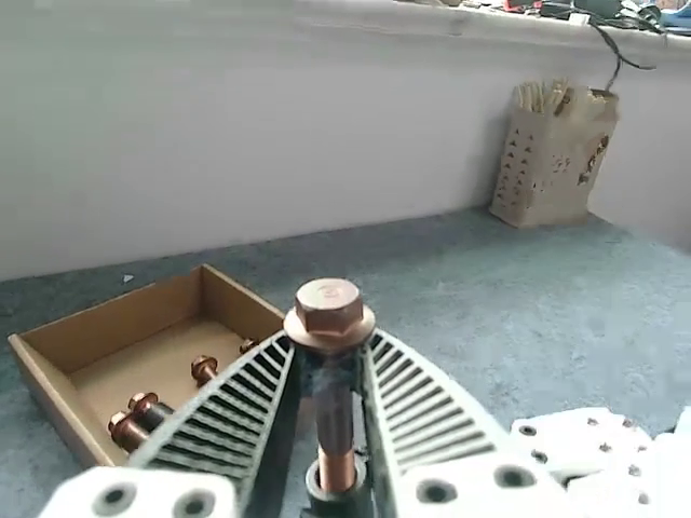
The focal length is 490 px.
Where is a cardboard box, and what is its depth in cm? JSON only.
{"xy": [84, 362], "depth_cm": 36.7}
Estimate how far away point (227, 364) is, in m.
0.39
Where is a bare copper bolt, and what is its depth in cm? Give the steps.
Position in the image: (205, 366)
Opposite edges: (192, 376), (216, 360)
Size in the image = √((216 - 192)² + (376 - 360)²) = 29 px
Real size ≈ 2.0 cm
Distance = focal length · real size / size in the image = 490 · 2.0 / 29 = 33.8 cm
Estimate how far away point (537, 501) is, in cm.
7.0
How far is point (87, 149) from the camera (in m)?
0.44
